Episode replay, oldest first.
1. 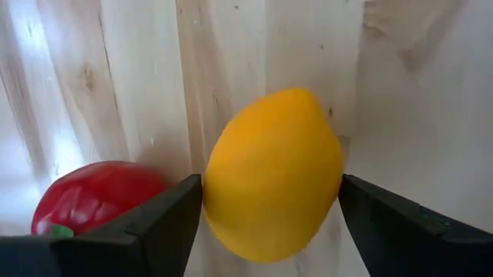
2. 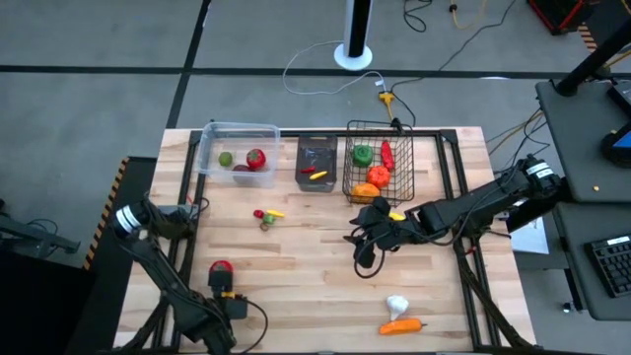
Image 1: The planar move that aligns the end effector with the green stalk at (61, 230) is 0.091 metres left and 0.017 metres down.
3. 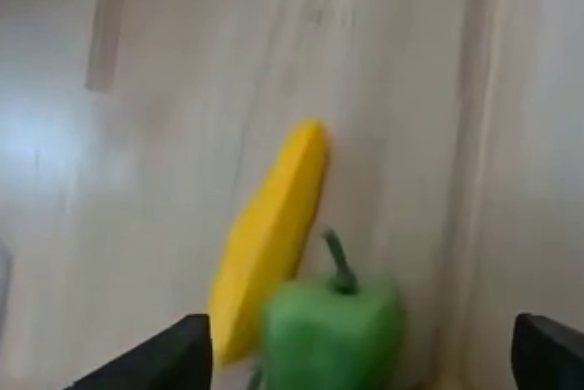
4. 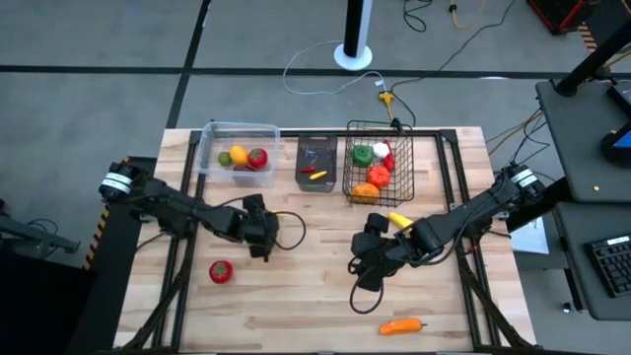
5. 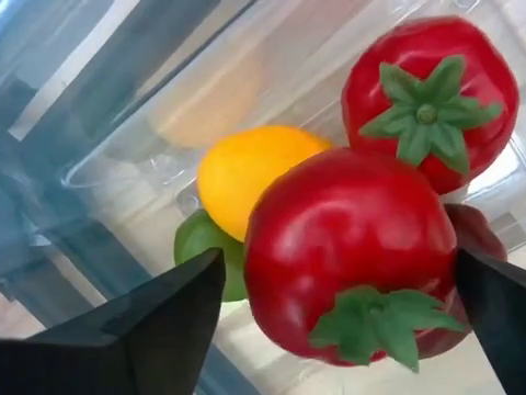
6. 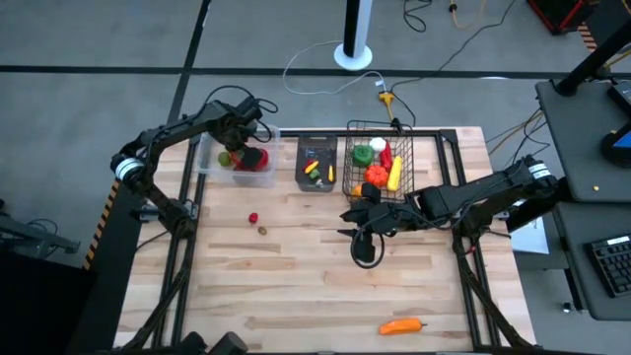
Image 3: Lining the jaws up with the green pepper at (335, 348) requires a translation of 0.006 metres left and 0.005 metres down.
